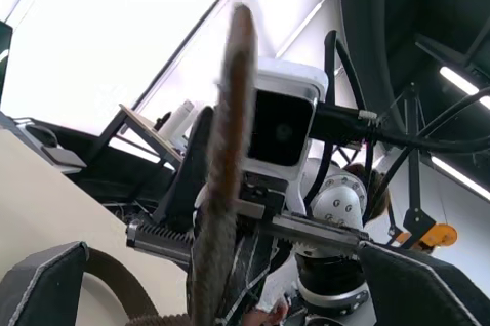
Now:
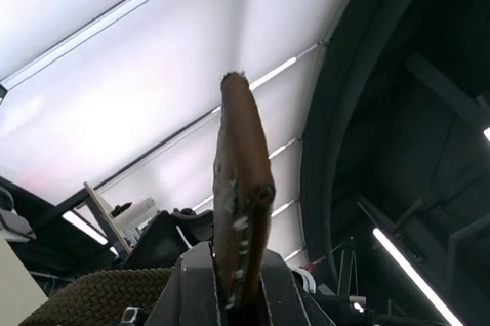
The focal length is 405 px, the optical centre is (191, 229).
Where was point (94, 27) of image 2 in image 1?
out of view
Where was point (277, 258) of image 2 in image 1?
on the gripper
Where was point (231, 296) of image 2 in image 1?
on the gripper
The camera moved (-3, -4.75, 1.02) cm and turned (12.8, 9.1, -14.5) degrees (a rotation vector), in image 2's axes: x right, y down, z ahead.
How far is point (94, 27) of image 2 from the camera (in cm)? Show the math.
Match in image 1: out of view, so can't triangulate
Estimated depth ≈ 148.8 cm
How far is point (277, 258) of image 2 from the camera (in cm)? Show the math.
Match in image 1: it moves with the camera, so can't triangulate
Estimated depth ≈ 7.9 cm
